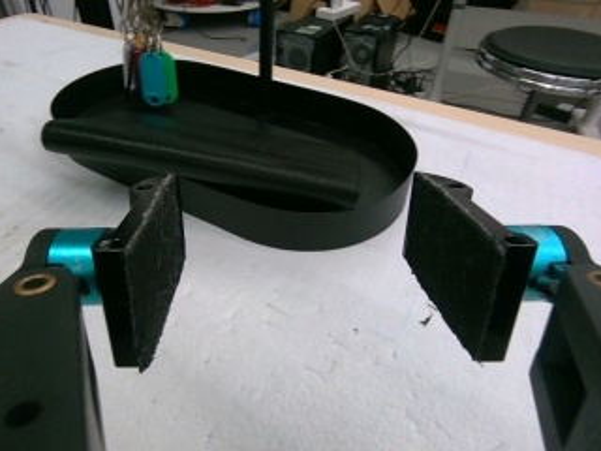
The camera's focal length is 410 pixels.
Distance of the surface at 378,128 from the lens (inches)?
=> 12.7 inches.
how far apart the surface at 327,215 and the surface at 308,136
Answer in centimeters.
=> 13.8 centimeters.
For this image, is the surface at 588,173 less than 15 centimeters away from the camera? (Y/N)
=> N.
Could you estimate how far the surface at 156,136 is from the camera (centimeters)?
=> 23.2 centimeters.
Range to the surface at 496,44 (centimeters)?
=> 93.7 centimeters.
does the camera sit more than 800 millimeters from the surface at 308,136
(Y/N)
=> N.
